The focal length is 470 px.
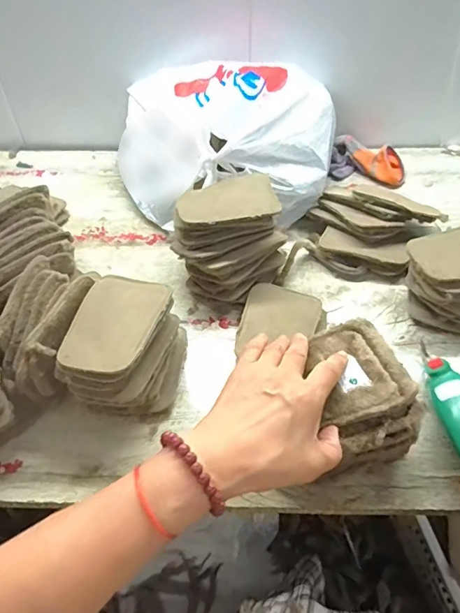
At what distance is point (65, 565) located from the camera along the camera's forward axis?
269mm

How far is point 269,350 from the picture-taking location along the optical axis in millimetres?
384

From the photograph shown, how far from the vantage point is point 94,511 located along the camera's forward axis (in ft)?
0.940

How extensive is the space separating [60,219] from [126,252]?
120 millimetres

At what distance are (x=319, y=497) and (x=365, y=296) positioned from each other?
0.874 ft

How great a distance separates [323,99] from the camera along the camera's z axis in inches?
25.86

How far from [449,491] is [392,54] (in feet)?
2.150

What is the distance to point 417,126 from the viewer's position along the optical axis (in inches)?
31.52

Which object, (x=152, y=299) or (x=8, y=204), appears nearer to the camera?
(x=152, y=299)

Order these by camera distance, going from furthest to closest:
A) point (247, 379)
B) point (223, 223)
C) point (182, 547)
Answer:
point (182, 547), point (223, 223), point (247, 379)

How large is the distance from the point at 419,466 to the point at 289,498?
0.132 metres

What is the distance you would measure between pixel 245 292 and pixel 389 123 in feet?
1.507

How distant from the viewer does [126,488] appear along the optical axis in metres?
0.296

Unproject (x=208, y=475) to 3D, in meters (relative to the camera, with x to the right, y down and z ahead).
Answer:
(-0.013, 0.105, 0.290)

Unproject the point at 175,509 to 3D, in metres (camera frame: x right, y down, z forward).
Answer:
(-0.034, 0.126, 0.288)

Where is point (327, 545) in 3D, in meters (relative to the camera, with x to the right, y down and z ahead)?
(0.185, 0.453, 0.882)

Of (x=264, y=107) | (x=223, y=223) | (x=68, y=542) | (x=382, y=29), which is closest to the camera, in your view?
(x=68, y=542)

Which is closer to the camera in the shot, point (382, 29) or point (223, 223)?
point (223, 223)

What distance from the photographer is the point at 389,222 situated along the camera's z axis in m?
0.608

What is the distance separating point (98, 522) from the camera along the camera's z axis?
28.2 cm

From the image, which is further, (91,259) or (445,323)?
(91,259)

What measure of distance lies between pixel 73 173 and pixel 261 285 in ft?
1.399

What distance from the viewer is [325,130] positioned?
657 mm
